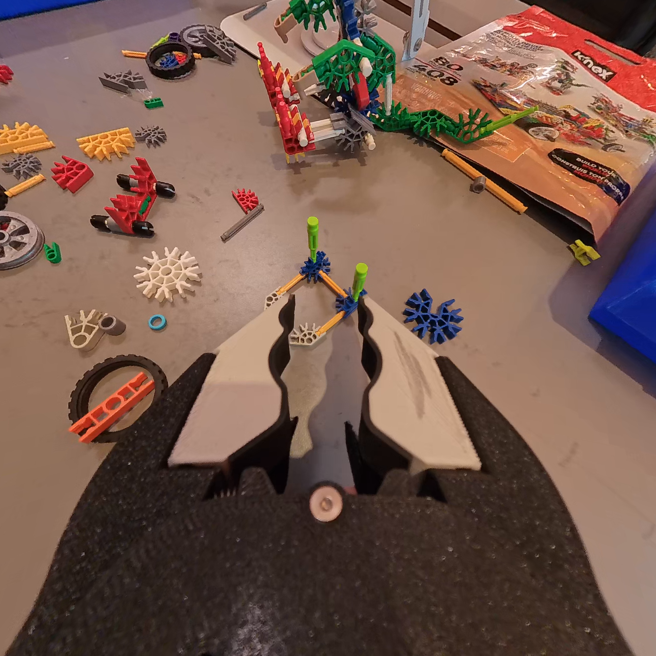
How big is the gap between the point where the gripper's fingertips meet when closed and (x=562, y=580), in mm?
127

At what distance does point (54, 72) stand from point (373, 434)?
40.4 centimetres

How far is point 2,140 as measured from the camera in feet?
0.67

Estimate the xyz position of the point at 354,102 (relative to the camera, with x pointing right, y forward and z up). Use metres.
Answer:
(0.021, 0.213, 0.175)

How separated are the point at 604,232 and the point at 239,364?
0.30 meters

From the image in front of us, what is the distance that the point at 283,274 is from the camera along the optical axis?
7.36 inches

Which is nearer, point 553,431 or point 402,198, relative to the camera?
point 553,431

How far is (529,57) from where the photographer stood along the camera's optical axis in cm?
31.1

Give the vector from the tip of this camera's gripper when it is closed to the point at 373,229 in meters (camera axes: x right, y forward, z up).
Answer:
(0.034, 0.056, 0.059)

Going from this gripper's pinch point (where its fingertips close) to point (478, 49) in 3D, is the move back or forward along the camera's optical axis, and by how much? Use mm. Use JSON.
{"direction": "forward", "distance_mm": 164}

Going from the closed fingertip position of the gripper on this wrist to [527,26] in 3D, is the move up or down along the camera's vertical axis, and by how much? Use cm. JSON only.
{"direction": "up", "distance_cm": 36.7}

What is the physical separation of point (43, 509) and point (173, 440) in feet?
0.41

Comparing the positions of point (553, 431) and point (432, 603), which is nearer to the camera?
point (432, 603)

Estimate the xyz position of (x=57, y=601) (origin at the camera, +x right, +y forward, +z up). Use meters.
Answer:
(-0.042, 0.043, -0.042)

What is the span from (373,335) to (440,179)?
20.0 centimetres

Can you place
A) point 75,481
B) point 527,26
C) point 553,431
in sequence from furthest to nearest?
point 527,26 → point 553,431 → point 75,481

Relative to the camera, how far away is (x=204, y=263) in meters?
0.18

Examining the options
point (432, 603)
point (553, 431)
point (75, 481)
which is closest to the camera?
point (432, 603)

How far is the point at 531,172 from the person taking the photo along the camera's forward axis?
219 millimetres

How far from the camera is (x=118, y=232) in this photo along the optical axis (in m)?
0.19

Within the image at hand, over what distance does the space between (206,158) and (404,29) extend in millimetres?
309

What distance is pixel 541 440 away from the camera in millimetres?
157

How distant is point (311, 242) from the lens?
6.25 inches

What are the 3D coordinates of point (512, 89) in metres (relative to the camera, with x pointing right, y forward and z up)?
(0.191, 0.284, 0.247)

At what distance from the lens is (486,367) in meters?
0.17

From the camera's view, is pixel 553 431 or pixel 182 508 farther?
pixel 553 431

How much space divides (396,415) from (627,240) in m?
0.29
